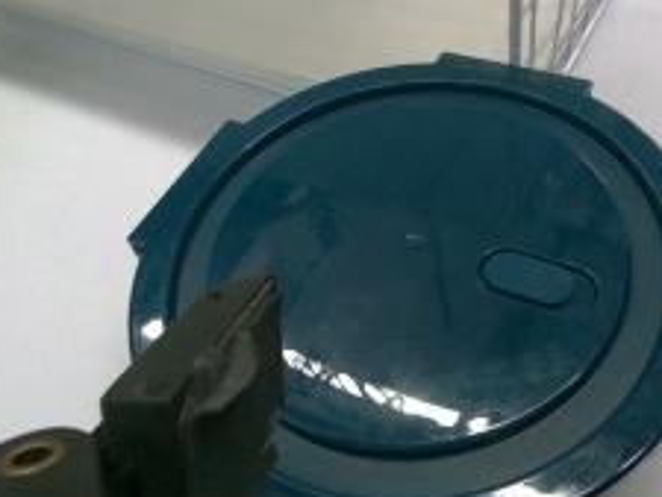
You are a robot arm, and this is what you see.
1. round blue-lidded container visible? Reply YES or NO.
YES.
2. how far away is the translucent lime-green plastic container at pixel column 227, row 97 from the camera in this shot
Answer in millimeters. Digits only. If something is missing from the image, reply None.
None
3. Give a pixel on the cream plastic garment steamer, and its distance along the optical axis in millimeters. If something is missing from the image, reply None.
None
